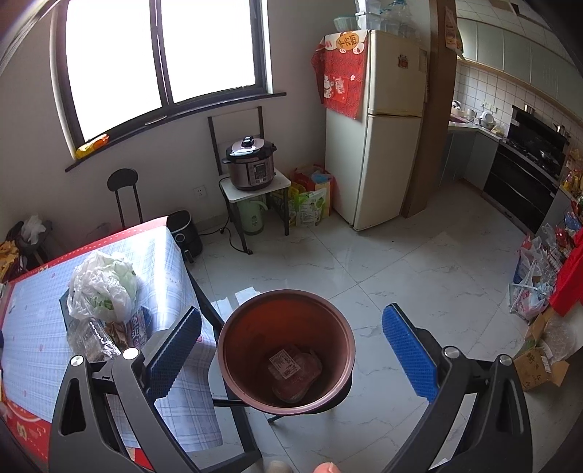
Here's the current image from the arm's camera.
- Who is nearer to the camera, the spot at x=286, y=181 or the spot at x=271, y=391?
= spot at x=271, y=391
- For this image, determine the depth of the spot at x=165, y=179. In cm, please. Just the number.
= 131.1
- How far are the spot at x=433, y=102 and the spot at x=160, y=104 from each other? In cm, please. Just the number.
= 180.8
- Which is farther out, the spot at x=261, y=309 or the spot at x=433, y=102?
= spot at x=433, y=102
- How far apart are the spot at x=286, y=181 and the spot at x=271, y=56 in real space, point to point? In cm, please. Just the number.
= 87.7
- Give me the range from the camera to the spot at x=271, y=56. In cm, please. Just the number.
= 108.4
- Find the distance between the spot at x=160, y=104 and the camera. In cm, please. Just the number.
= 108.9
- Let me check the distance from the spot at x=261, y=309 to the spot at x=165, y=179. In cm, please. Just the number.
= 127.9
